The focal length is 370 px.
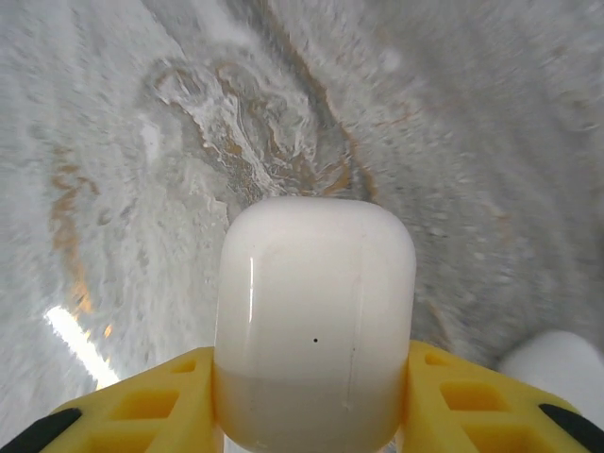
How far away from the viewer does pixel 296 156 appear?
0.165 metres

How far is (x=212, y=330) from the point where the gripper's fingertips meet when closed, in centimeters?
7.4

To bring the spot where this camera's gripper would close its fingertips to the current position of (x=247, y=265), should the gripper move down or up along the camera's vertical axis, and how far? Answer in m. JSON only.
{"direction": "up", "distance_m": 0.027}

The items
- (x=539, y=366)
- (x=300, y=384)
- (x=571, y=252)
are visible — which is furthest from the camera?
(x=571, y=252)

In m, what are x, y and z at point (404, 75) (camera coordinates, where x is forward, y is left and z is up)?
(0.172, -0.047, 0.071)

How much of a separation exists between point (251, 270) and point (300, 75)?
4.74 inches

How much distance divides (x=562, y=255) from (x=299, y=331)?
0.153 metres

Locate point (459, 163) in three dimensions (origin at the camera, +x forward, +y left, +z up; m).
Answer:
(0.170, -0.072, 0.029)

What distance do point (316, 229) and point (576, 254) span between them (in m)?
0.156

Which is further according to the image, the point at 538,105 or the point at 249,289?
the point at 538,105

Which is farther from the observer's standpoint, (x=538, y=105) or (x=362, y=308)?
(x=538, y=105)

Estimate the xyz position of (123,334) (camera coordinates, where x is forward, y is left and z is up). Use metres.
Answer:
(0.153, 0.075, -0.045)

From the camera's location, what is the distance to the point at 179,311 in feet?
0.510

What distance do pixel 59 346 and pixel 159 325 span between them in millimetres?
41

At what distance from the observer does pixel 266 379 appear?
0.248 ft

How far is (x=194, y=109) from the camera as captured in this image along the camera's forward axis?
164 millimetres

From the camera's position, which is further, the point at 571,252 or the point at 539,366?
the point at 571,252

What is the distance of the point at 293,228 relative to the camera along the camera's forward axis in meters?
0.078

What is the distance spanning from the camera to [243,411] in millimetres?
76

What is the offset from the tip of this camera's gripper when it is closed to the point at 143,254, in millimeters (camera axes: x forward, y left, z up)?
(63, 69, 24)

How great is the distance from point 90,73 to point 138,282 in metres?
0.095

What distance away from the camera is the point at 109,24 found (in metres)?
0.164

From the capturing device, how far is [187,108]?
0.163m

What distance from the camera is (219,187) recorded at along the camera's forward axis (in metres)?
0.161

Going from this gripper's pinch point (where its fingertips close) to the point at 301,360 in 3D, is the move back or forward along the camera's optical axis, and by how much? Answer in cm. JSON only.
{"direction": "back", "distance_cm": 1.8}

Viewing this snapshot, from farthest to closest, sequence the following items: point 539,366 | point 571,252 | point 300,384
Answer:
point 571,252 > point 539,366 > point 300,384
